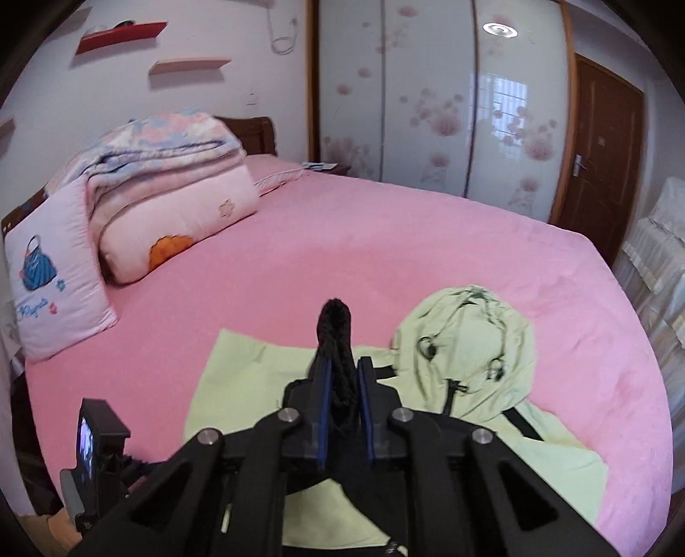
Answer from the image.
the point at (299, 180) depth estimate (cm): 134.0
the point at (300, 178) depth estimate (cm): 137.2
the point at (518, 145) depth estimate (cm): 127.7
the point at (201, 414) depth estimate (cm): 30.7
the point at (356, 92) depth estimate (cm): 163.2
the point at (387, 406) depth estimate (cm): 7.8
